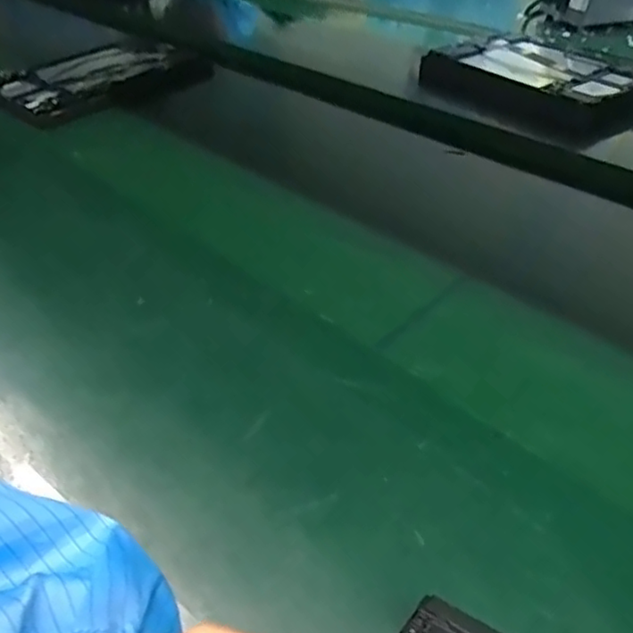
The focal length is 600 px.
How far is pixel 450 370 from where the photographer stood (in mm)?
381

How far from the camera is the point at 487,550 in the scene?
0.894 ft

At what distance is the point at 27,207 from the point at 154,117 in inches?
8.15

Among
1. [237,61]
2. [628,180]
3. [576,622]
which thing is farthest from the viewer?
[628,180]

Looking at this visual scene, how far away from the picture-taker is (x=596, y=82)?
0.666 m

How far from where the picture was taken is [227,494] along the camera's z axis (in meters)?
0.305

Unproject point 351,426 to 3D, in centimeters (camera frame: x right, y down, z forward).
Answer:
(1.9, 6.0, 32.5)

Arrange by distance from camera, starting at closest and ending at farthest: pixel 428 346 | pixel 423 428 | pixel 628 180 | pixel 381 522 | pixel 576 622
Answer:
pixel 576 622, pixel 381 522, pixel 423 428, pixel 428 346, pixel 628 180

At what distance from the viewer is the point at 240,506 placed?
0.301m

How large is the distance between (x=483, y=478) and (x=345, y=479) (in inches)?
2.80

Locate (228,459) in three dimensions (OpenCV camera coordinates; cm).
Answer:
(-4.7, 7.6, 31.5)

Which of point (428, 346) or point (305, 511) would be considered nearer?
point (305, 511)

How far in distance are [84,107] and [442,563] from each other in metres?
0.717

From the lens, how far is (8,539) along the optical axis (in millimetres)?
179

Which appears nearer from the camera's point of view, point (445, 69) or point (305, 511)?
point (305, 511)

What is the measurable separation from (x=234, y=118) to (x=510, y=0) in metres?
0.742

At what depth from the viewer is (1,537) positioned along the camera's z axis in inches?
7.02

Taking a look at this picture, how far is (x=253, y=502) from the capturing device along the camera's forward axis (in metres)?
0.301

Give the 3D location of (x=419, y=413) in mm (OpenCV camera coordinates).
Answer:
(59, 56, 341)

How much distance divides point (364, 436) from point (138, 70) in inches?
31.24

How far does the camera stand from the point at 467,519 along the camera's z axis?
28.6 centimetres

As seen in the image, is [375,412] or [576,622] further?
[375,412]
